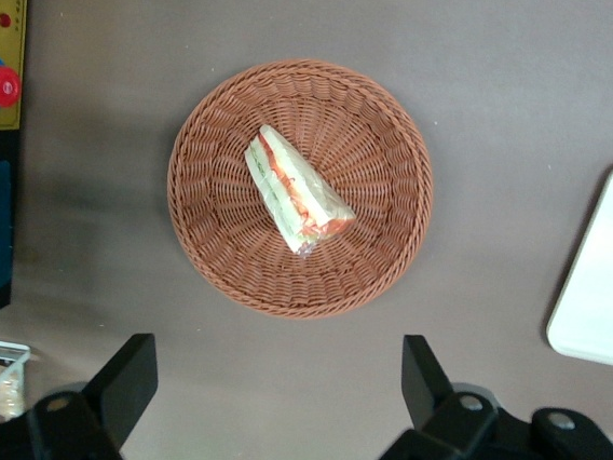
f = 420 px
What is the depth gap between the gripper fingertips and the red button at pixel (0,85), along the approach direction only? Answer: 0.291 meters
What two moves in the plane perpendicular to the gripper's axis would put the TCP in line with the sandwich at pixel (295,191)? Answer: Left: 0.005 meters / up: 0.025 meters
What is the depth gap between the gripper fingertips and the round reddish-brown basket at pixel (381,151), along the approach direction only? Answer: 0.343 meters
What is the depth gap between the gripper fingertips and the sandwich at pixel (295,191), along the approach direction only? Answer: 0.259 meters
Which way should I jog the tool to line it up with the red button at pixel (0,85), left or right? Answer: Left
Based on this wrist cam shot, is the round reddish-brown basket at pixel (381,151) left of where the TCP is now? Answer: Nope
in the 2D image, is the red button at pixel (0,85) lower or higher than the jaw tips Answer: Higher
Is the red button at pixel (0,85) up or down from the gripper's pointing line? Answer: Up
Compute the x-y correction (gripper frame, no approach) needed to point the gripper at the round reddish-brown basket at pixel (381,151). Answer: Right: 0.094 meters / up: 0.061 meters
